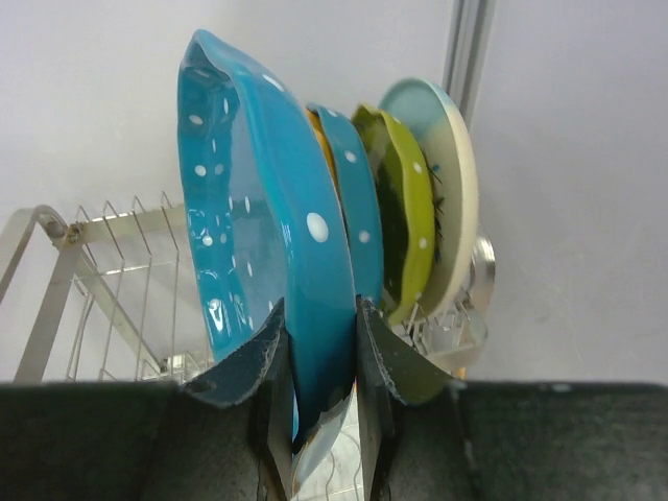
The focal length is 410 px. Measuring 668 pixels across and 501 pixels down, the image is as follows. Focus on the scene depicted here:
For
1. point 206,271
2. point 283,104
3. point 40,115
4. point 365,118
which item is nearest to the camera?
point 283,104

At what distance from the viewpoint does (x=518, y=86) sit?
391 mm

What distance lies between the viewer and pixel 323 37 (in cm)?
40.0

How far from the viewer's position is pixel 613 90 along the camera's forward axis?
0.301 m

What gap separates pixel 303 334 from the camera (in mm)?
105

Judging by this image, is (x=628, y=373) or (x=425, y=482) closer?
(x=425, y=482)

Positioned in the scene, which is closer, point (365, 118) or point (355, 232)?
point (355, 232)

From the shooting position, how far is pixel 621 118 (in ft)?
0.980

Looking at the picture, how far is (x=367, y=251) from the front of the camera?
0.269m

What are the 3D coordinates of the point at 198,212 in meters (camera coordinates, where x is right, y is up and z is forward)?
(-0.080, 0.024, 0.246)

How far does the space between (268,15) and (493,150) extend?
27.1 cm

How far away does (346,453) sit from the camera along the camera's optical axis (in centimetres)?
60.6

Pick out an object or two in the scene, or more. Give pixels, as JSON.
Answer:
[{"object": "teal dotted plate", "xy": [261, 208]}]

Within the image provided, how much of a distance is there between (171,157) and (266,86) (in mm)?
368

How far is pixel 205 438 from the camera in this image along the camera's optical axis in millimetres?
48

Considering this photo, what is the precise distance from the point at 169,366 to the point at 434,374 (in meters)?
0.668

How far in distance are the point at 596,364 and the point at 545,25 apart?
303mm

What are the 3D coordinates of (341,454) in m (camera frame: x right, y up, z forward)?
(0.015, -0.303, 0.605)
